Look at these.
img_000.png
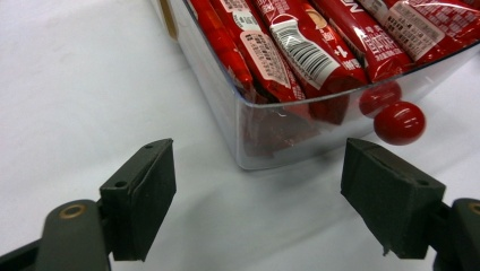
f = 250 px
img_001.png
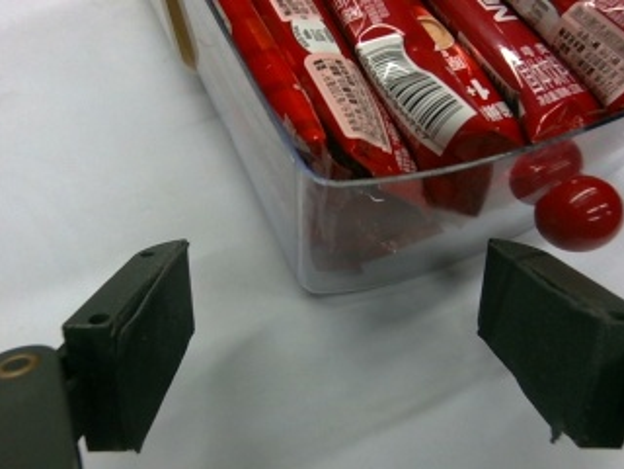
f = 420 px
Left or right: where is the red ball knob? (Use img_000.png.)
Right.

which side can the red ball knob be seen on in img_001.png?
Right.

